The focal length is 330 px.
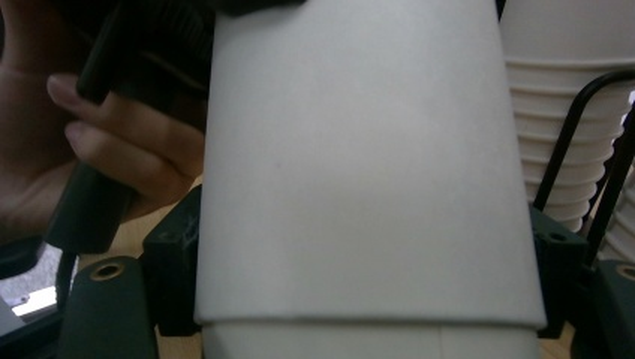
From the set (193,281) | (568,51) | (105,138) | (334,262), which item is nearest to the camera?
(334,262)

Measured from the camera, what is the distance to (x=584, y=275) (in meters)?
0.074

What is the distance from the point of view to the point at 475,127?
0.202ft

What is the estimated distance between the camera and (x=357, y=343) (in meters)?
0.051

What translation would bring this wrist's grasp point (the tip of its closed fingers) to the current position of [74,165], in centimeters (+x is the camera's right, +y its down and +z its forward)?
(-11.5, -1.3, 2.9)

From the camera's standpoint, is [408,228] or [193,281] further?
[193,281]

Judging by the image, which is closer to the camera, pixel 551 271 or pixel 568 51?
pixel 551 271

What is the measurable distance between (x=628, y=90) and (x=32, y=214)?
307mm

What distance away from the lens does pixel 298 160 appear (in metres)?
0.058

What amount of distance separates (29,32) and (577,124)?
0.263m

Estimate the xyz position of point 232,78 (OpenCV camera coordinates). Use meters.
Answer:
(-0.018, -0.022, 0.070)

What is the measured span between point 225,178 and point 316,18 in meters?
0.036

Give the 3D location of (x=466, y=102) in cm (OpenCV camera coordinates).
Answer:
(2.9, -1.5, 6.2)

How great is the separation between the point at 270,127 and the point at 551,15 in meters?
0.203

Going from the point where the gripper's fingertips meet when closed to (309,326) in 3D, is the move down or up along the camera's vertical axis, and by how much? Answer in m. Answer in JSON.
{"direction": "down", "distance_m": 0.018}

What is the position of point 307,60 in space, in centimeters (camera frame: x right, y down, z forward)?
(-0.2, -2.2, 6.2)

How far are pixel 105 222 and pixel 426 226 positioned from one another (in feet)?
0.418

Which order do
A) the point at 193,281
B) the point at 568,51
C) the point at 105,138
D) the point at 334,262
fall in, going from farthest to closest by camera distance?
1. the point at 568,51
2. the point at 105,138
3. the point at 193,281
4. the point at 334,262

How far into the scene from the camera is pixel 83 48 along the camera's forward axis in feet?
0.423

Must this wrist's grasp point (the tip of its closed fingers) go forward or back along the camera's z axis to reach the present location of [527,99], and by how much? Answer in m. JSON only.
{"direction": "forward", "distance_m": 0.088}

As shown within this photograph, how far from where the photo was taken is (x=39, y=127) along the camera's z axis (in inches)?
5.17

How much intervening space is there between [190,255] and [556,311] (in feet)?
0.280

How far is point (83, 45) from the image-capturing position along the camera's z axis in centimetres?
12.8

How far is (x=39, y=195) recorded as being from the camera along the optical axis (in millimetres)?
139

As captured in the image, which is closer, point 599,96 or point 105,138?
point 105,138

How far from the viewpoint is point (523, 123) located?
0.676ft

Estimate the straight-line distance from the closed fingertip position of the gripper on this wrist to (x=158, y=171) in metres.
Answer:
0.074
